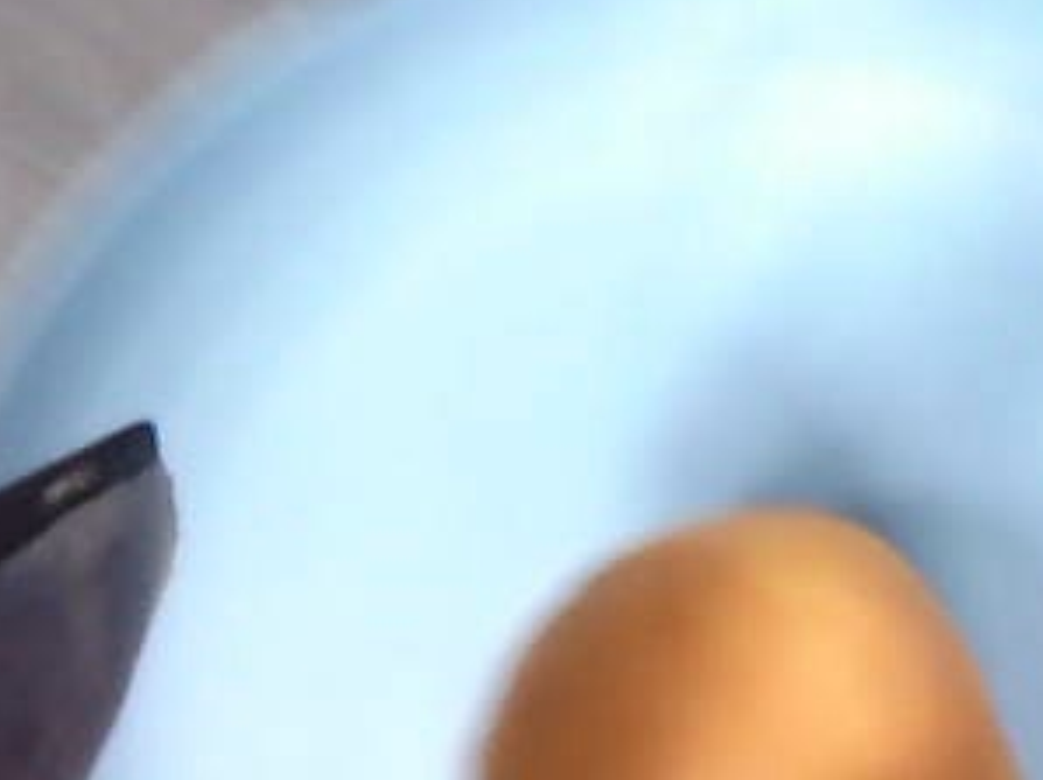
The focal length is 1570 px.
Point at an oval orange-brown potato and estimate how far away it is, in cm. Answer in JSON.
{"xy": [750, 694], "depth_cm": 14.1}
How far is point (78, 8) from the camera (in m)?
0.237
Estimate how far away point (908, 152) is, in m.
0.205
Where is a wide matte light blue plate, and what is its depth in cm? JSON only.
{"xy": [666, 201], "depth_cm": 20.9}
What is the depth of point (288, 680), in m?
0.199
